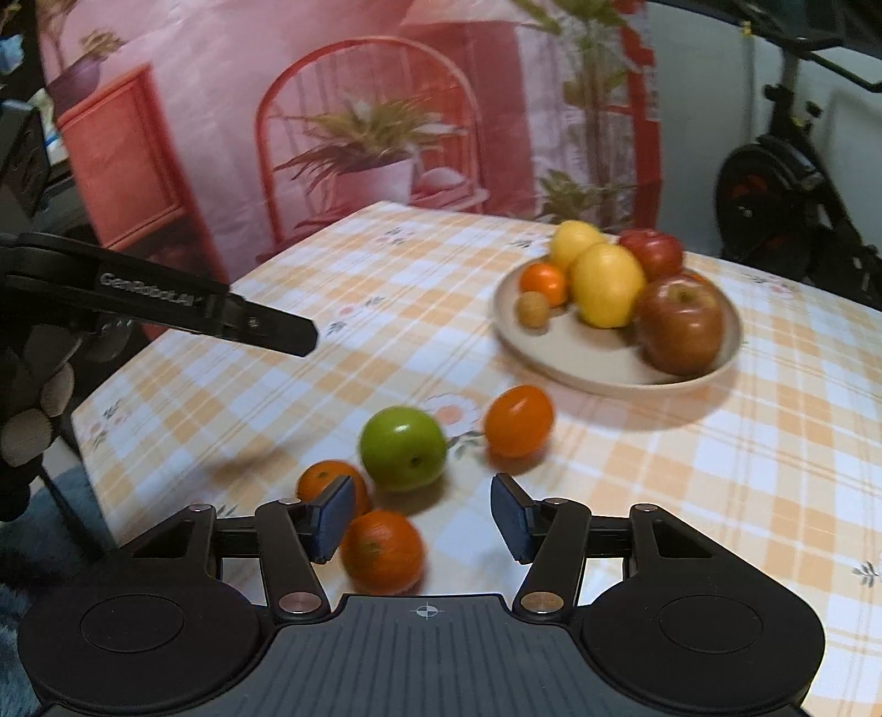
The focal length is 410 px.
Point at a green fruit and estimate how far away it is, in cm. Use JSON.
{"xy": [402, 447], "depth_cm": 19.5}
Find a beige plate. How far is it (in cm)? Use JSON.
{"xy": [583, 357], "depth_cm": 27.0}
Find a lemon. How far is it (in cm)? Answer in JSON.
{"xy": [607, 279], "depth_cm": 25.6}
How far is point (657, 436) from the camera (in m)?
0.211
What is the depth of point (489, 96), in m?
0.627
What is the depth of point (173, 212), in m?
0.577
